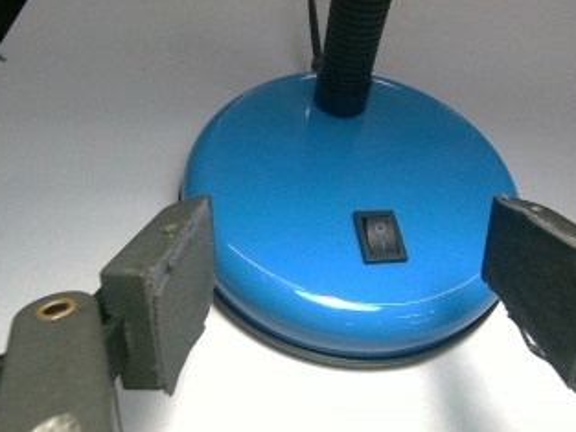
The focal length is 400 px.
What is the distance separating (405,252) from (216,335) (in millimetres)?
73

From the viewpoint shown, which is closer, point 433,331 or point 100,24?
point 433,331

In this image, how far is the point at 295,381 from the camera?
0.444ft

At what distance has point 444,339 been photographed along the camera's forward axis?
136 mm

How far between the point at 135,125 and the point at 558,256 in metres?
0.190

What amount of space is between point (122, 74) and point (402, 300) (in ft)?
0.637

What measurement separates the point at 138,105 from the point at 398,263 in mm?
157

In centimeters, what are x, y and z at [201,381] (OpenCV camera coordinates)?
(-2.8, 5.5, 13.4)

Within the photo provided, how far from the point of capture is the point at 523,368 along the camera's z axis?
140mm

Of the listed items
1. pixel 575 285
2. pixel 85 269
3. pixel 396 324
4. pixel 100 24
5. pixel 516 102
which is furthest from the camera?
pixel 100 24

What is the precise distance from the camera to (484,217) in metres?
0.148

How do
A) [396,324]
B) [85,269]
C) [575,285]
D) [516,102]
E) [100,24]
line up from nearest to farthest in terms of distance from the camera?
[575,285] → [396,324] → [85,269] → [516,102] → [100,24]

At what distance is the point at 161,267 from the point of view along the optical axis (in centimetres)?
6.9

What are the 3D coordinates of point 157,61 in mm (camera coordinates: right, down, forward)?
(-75, -90, 235)

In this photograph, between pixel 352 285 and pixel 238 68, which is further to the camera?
pixel 238 68

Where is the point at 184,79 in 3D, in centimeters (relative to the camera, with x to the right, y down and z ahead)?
(-5.7, -7.6, 22.7)

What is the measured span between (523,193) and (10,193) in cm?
23.5

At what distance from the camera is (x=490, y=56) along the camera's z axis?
26.0 centimetres

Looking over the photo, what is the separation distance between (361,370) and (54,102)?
7.79 inches

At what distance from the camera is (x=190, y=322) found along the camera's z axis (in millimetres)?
81

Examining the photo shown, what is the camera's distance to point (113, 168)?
18.6 centimetres

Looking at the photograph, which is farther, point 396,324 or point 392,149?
point 392,149

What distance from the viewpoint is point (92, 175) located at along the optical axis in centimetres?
18.3
